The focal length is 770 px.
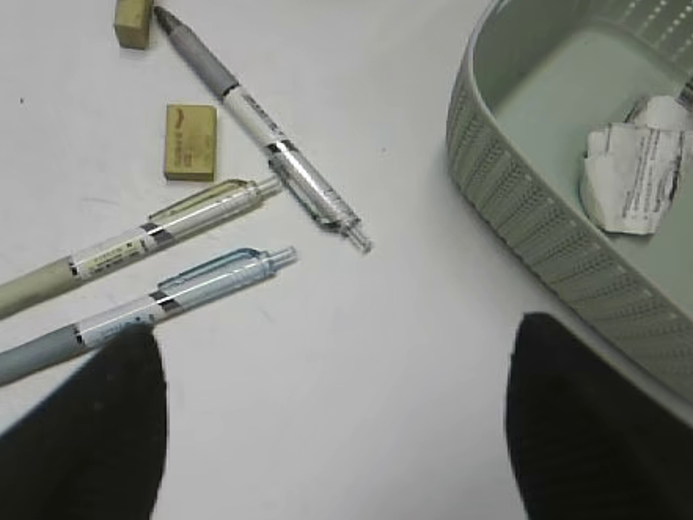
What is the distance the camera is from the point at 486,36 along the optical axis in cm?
28.3

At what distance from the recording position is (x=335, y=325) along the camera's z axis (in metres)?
0.332

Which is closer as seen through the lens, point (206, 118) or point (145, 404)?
point (145, 404)

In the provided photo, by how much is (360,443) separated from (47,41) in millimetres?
224

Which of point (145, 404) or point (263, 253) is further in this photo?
point (263, 253)

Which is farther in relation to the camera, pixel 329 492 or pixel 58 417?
pixel 329 492

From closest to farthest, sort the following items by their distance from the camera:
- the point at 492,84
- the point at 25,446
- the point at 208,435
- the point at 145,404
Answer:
the point at 25,446 → the point at 145,404 → the point at 208,435 → the point at 492,84

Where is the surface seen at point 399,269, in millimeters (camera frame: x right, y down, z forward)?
(24, 4, 340)

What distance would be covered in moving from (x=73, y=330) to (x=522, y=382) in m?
0.238

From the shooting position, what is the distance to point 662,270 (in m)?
0.350

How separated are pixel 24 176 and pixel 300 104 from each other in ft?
0.406

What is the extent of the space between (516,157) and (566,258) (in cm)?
4.8

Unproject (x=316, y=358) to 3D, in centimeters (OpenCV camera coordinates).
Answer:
(-1.3, 4.2, 32.8)

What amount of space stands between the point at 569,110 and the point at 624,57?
42 millimetres

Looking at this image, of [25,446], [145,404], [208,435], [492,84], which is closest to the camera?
[25,446]

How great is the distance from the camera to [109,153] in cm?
33.7

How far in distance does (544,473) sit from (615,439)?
24 millimetres

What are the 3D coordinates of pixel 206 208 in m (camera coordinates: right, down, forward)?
(-0.060, -0.022, 0.328)

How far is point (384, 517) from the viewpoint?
31.8 cm

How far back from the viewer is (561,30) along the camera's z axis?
364 mm

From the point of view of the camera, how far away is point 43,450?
0.276ft

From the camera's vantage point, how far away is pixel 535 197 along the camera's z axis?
0.272 metres

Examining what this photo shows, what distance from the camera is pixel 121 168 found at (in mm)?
336
